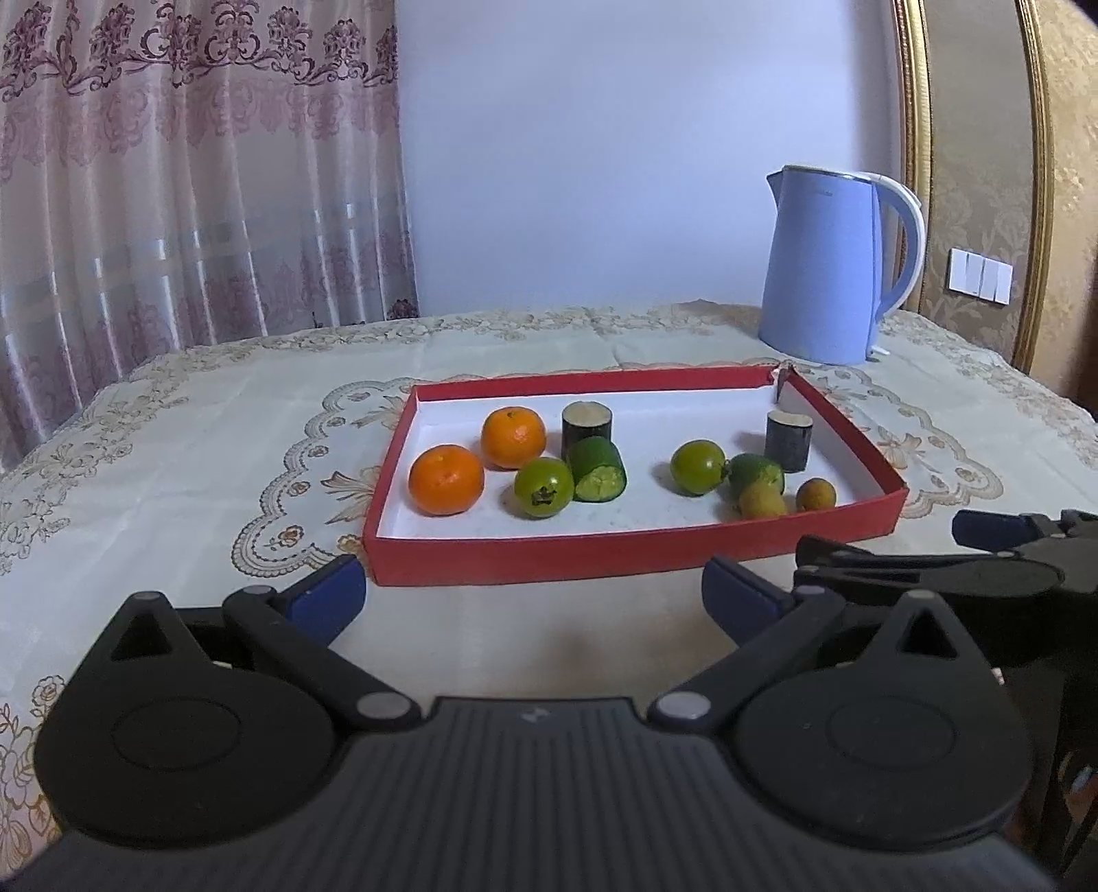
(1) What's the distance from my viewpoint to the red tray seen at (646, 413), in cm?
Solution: Roughly 41.0 cm.
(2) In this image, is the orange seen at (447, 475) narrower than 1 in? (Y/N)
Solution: N.
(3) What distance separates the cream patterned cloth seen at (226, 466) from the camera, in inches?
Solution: Roughly 14.2 in.
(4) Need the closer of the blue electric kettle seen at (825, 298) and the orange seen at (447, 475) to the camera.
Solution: The orange.
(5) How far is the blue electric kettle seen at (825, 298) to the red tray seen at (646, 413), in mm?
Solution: Roughly 295 mm.
